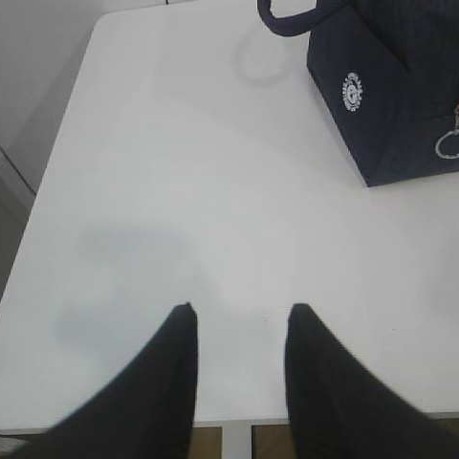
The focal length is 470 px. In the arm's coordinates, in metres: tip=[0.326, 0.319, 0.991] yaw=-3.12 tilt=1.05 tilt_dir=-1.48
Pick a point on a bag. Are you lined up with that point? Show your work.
Bag: pixel (412, 86)
Going straight down, the gripper lands: below the image
Error right in the image ≈ 0.117 m
Error up in the image ≈ 0.245 m
Image right, in the arm's axes = (cos(yaw), sin(yaw)) = (cos(-3.12), sin(-3.12)) = (-1.000, -0.022)
Image up, in the arm's axes = (-sin(yaw), cos(yaw)) = (0.022, -1.000)
Move = error right × image right + error up × image up = 0.117 × (-1.000, -0.022) + 0.245 × (0.022, -1.000) = (-0.112, -0.248) m
New position = tip + move = (0.326, 0.319) + (-0.112, -0.248) = (0.214, 0.071) m
Length of the move = √((-0.112)² + (-0.248)²) = 0.272 m
Lined up (within 0.02 m)? 0.272 ≥ 0.02, so no
